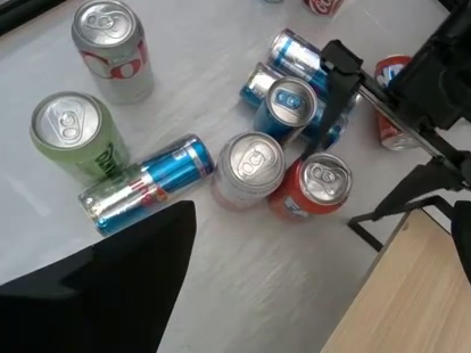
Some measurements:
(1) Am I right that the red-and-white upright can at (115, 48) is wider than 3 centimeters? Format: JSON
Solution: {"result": true}
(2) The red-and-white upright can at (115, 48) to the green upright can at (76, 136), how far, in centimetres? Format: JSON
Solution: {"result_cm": 9.0}
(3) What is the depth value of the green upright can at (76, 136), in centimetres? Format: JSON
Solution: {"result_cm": 30.9}
